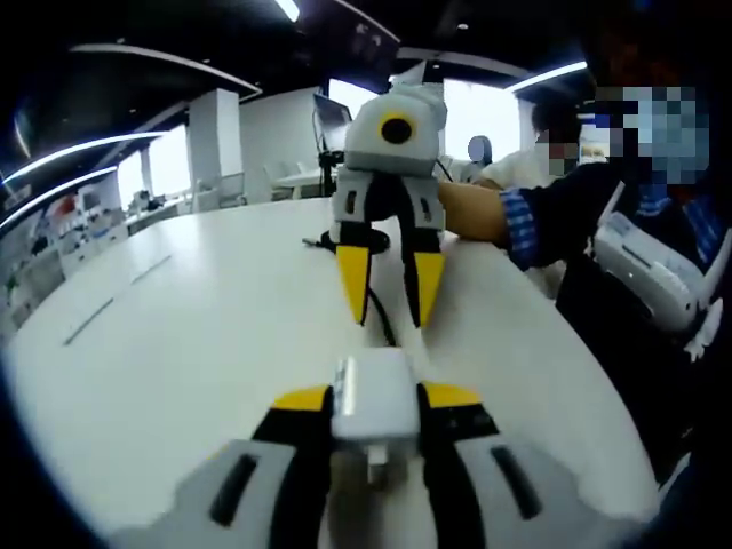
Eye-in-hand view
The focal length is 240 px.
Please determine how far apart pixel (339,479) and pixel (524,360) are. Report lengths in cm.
Around 13.8 centimeters.
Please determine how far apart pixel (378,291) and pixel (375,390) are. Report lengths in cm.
Around 14.4 centimeters.
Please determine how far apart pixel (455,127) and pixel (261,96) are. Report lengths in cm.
Around 417.9 centimeters.
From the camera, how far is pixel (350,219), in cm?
Somewhere near 16.2 centimeters.
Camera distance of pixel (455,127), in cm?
Roughly 395.8 centimeters from the viewpoint.
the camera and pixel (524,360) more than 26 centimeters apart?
No.
